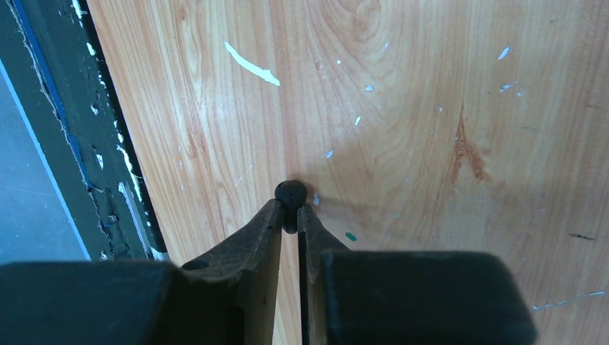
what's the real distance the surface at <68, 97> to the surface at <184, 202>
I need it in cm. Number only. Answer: 12.1
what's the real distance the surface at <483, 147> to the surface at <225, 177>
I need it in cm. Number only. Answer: 13.1
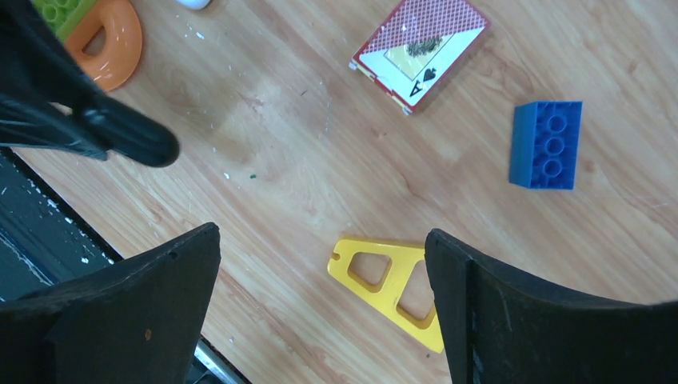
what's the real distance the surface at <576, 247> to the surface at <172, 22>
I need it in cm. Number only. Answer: 40.9
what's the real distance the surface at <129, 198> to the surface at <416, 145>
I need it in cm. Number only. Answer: 27.6
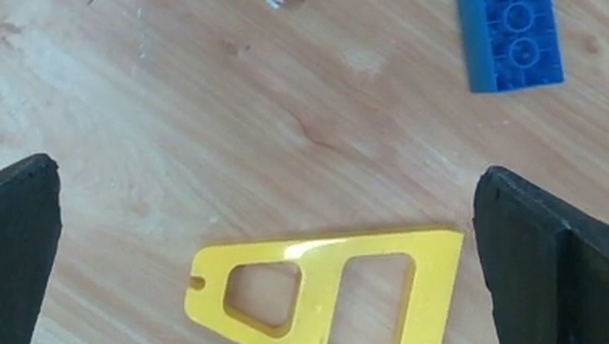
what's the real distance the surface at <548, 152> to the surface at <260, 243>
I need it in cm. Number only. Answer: 15.2
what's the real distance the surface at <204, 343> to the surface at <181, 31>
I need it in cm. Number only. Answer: 15.4
